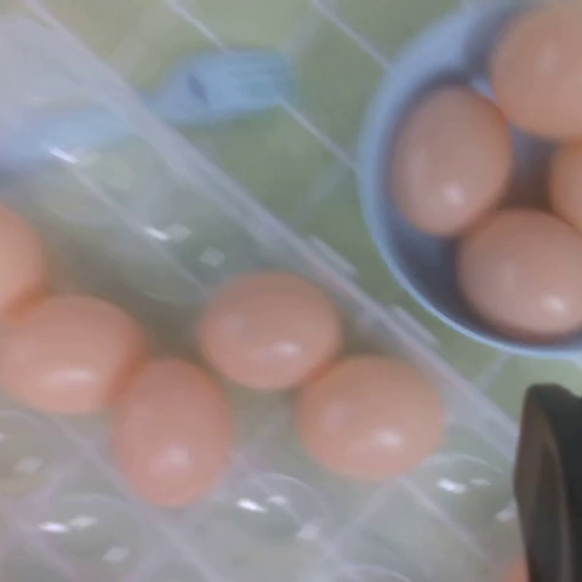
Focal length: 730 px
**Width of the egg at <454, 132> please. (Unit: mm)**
53 millimetres

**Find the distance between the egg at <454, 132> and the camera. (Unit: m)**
0.279 metres

